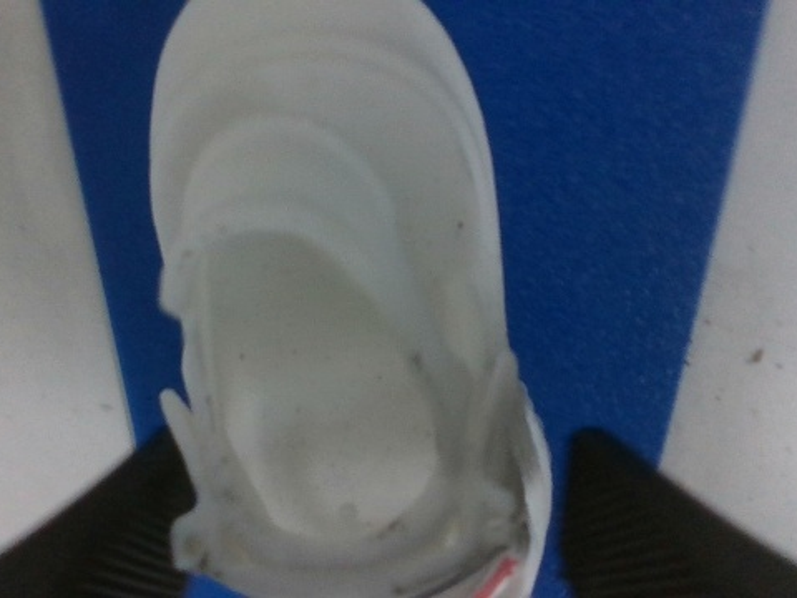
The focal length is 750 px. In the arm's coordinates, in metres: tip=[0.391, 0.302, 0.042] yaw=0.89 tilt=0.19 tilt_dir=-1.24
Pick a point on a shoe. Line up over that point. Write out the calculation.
Shoe: pixel (319, 334)
Going straight down, the gripper lands at: (380, 436)
Offset right in the picture ≈ -0.012 m
Offset up in the picture ≈ 0.018 m
Picture right, in the arm's axes = (cos(yaw), sin(yaw)) = (cos(0.89), sin(0.89)) = (0.629, 0.777)
Picture up, in the arm's axes = (-sin(yaw), cos(yaw)) = (-0.777, 0.629)
Move = offset right · picture right + offset up · picture up = -0.012 · (0.629, 0.777) + 0.018 · (-0.777, 0.629) = (-0.022, 0.002) m
New position = tip + move = (0.391, 0.302) + (-0.022, 0.002) = (0.369, 0.304) m
Length of the move = √((-0.022)² + 0.002²) = 0.022 m
Lined up already (within 0.02 m)? 0.022 ≥ 0.02, so no
